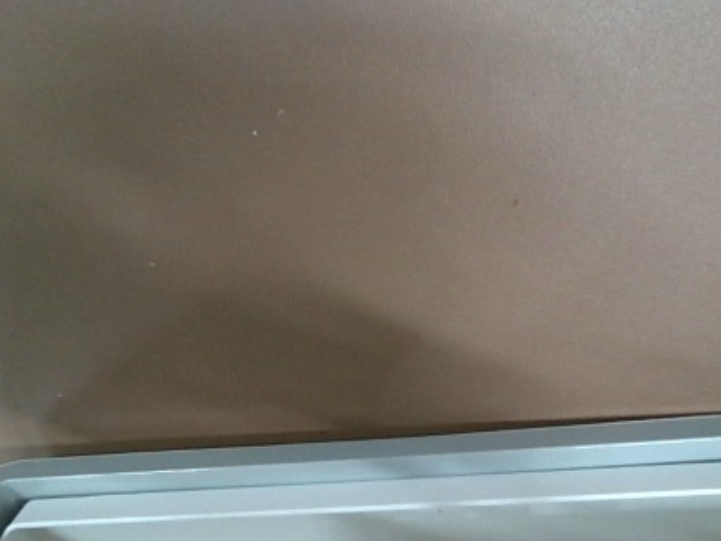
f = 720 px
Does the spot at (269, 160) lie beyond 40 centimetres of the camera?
nope
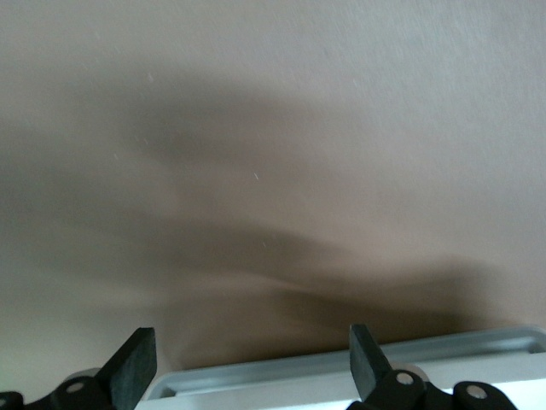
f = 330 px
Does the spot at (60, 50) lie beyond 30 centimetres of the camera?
nope
